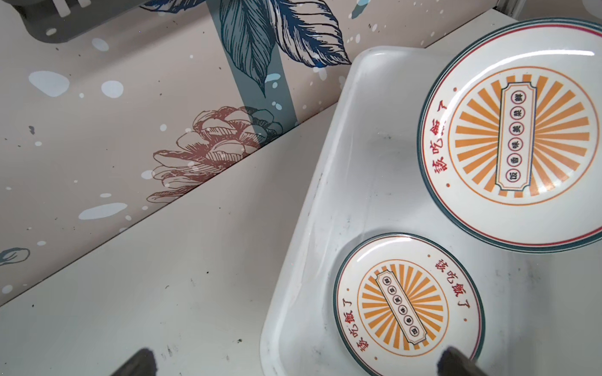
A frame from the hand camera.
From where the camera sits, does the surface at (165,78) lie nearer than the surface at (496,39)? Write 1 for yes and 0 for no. 0
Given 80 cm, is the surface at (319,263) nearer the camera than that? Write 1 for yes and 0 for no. 1
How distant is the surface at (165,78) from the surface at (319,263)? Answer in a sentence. Measured point to point, the surface at (319,263) and the surface at (165,78) are 31.5 cm apart.
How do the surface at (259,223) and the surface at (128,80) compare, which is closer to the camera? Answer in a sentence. Of the surface at (259,223) and the surface at (128,80), the lower depth value goes to the surface at (128,80).
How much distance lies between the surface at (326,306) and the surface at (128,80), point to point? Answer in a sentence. The surface at (128,80) lies at a distance from the surface at (326,306) of about 37.8 cm.
